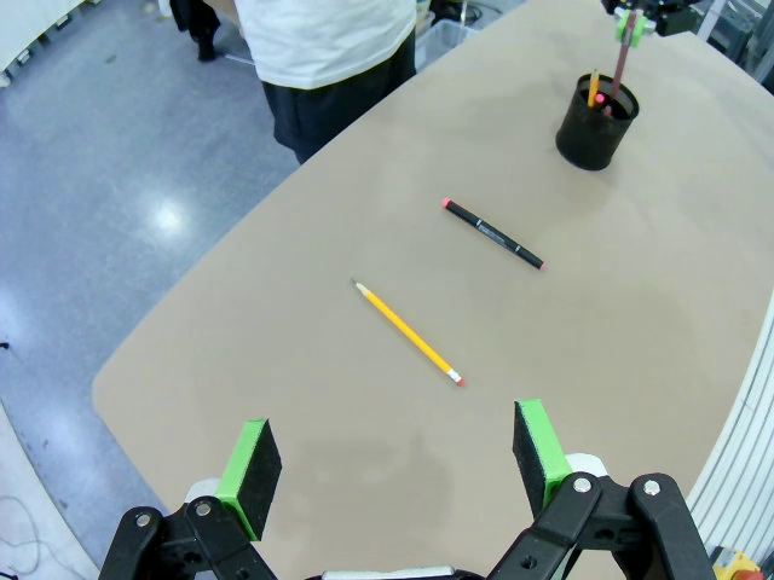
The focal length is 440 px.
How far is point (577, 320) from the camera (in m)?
0.447
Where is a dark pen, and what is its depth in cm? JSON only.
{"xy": [455, 208], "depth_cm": 49.1}
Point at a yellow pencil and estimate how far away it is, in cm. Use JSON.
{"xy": [367, 293], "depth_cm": 46.1}
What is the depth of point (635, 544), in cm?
8.1
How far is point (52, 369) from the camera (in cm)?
142.1
